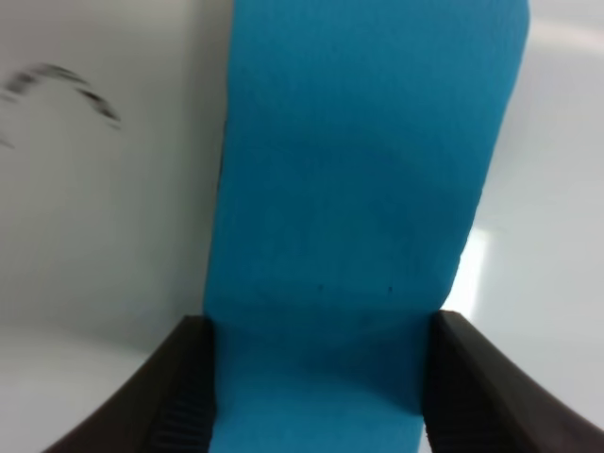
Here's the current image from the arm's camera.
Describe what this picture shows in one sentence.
A smooth blue object sits between two dark gripper fingers in front of a blurry, pale grey and white background with some dark marks at the left.
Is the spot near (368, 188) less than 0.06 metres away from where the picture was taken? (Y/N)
N.
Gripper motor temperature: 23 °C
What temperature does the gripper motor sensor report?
The gripper motor sensor reports 23 °C.
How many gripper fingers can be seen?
Two gripper fingers can be seen.
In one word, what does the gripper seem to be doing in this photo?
Grasping
